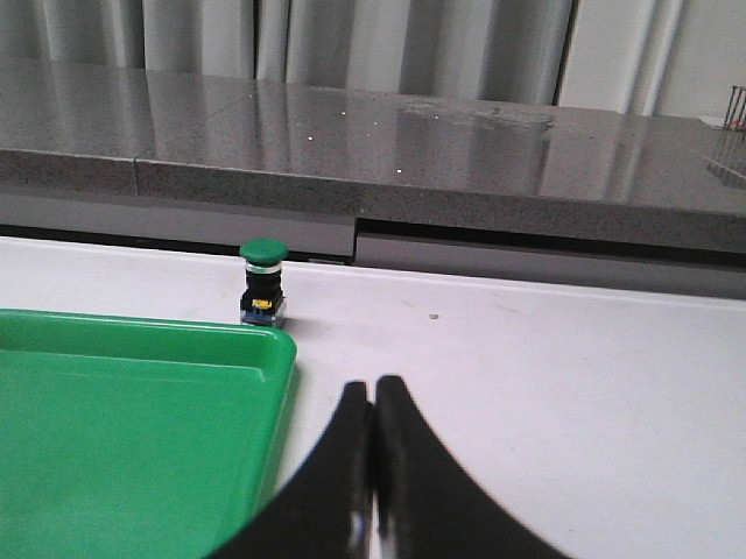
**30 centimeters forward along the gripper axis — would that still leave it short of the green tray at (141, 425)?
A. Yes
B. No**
B

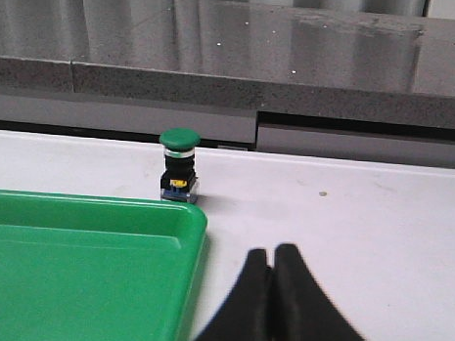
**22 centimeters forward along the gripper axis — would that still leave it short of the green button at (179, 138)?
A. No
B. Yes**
B

